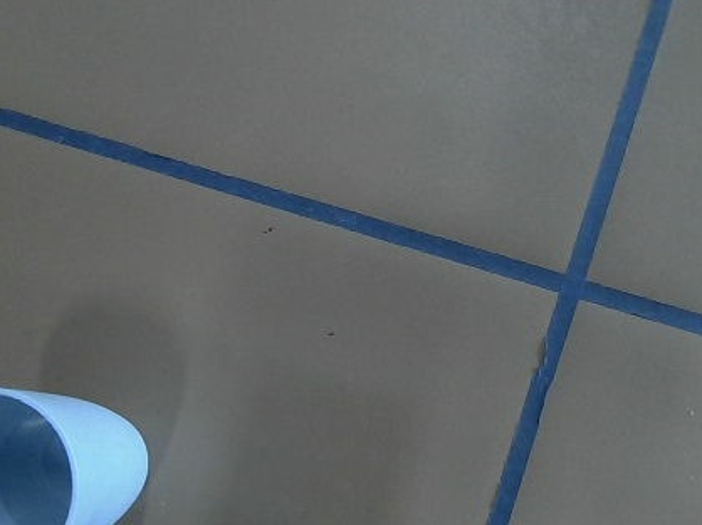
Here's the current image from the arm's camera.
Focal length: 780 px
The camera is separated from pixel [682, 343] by 38 centimetres.
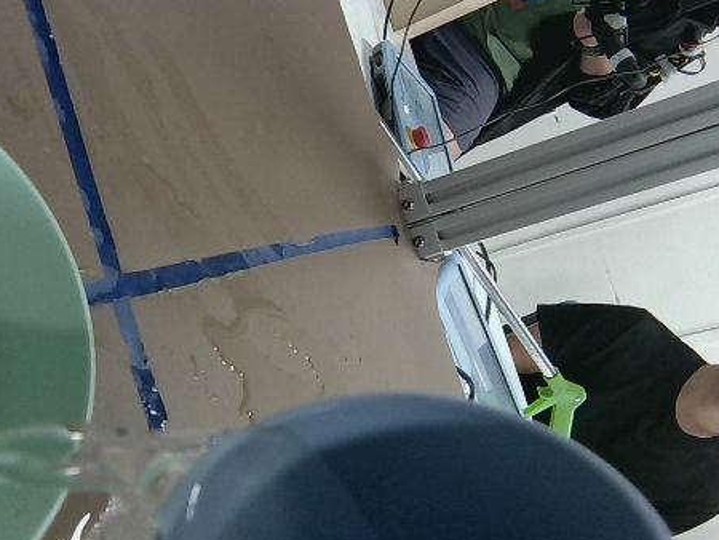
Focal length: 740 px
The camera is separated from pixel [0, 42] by 26 centimetres.
